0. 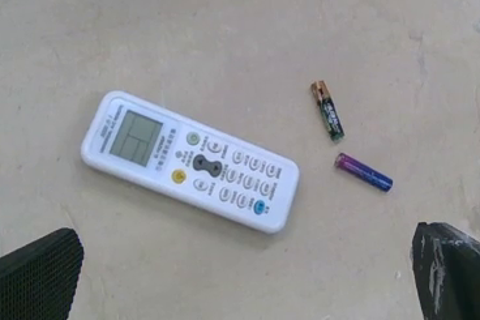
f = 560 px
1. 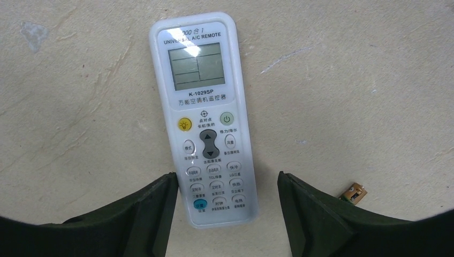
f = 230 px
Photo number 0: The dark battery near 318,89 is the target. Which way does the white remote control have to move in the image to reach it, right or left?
Right.
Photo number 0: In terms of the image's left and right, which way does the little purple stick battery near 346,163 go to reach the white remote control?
Left.
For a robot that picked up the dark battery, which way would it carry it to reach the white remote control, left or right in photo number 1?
Left.
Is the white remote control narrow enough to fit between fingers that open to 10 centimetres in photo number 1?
Yes.
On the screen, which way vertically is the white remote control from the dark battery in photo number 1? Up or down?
Up.
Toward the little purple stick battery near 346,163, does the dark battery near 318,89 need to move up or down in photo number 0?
Down.
